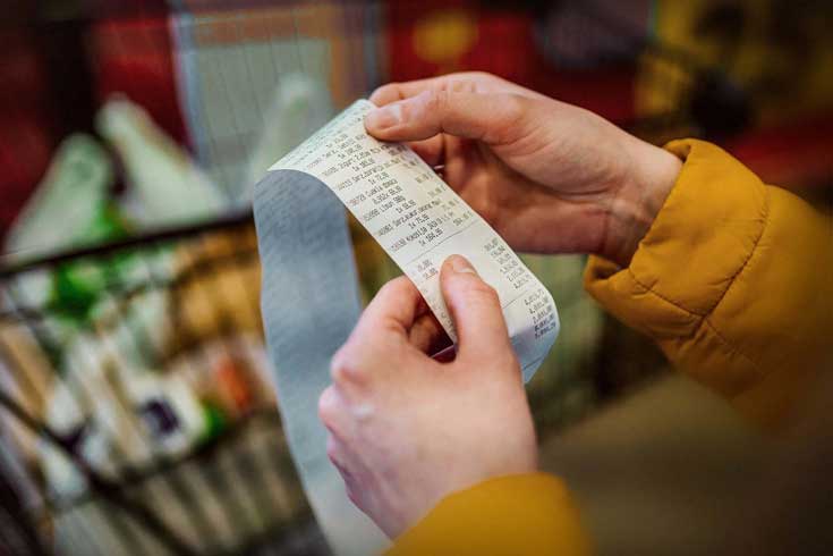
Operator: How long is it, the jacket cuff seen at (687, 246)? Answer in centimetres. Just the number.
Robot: 11.0
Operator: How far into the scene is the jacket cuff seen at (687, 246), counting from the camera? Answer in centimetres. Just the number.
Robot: 46.8
